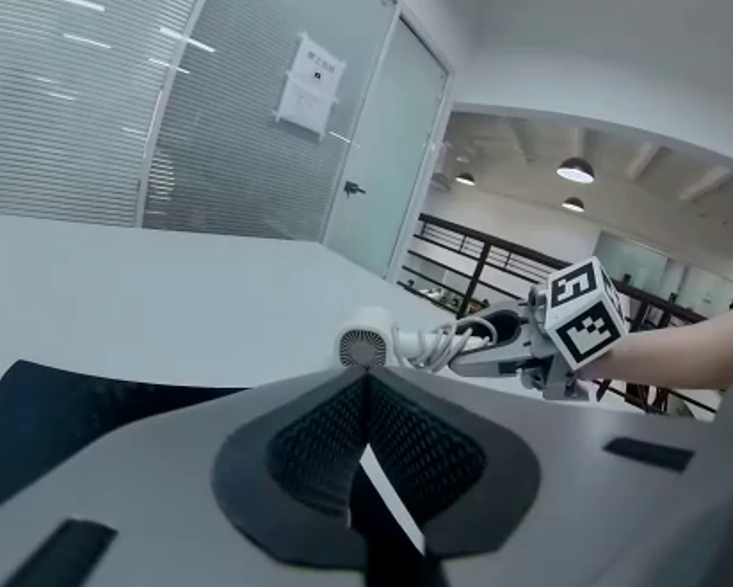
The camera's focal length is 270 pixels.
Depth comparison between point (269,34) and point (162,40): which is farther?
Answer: point (269,34)
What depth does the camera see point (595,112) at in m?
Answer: about 1.40 meters
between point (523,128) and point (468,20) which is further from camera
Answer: point (523,128)
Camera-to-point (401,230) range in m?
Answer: about 2.42 meters
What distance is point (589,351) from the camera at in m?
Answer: about 0.22 meters
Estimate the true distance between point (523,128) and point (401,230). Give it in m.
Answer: about 2.73 meters
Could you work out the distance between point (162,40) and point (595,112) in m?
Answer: about 2.79 meters
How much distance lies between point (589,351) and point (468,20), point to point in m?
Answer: about 3.22 meters
